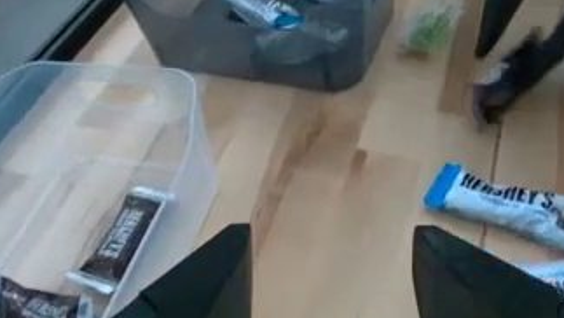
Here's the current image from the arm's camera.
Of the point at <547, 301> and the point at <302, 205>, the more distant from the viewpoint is the point at <302, 205>.
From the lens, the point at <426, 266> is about 9.6 cm away.
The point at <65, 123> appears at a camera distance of 43.9 cm.
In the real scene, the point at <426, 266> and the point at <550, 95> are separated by 32.3 cm, point to point.
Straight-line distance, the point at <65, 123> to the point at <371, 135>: 23.6 cm.
